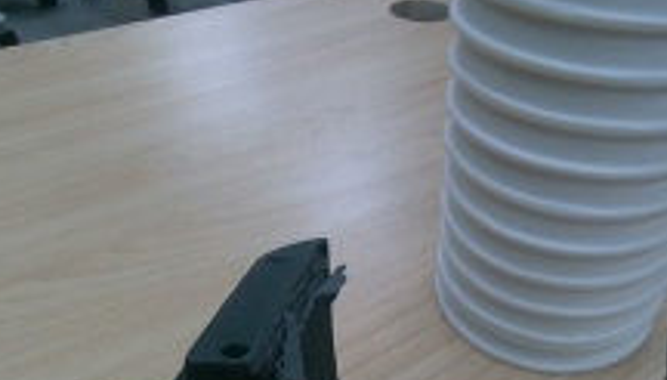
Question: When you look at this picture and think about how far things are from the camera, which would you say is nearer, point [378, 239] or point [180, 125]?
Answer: Point [378, 239]

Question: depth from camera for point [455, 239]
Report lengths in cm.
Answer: 22.8 cm

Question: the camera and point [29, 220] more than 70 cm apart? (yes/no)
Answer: No

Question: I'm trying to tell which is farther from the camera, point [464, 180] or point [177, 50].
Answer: Point [177, 50]

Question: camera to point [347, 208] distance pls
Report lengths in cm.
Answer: 31.4 cm

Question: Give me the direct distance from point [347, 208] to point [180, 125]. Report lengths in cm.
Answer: 11.8 cm

